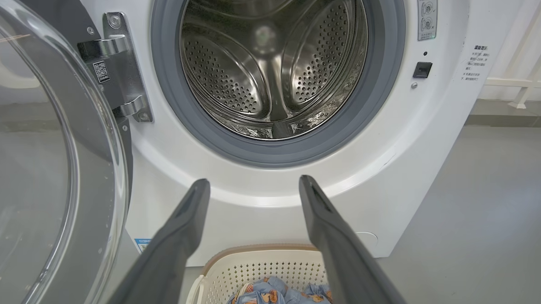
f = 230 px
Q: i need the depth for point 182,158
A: From the lens, point 182,158 is about 0.349 meters away.
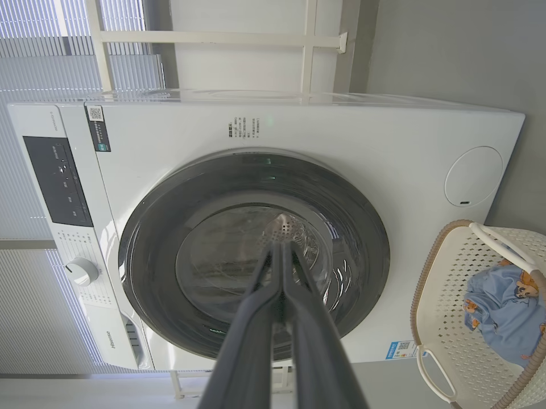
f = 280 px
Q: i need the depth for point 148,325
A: From the lens, point 148,325 is about 0.532 meters away.
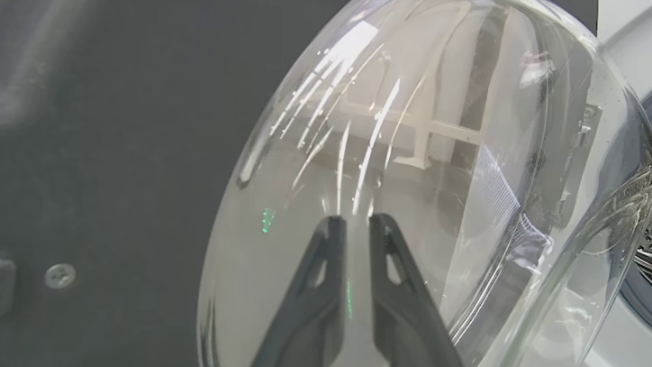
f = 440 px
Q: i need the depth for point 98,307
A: From the lens, point 98,307 is about 0.102 meters away.
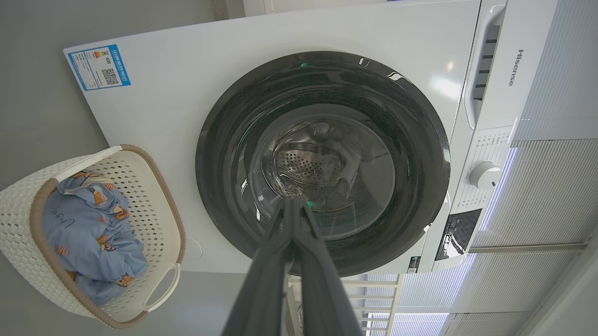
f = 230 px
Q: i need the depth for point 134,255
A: From the lens, point 134,255 is about 0.410 meters away.
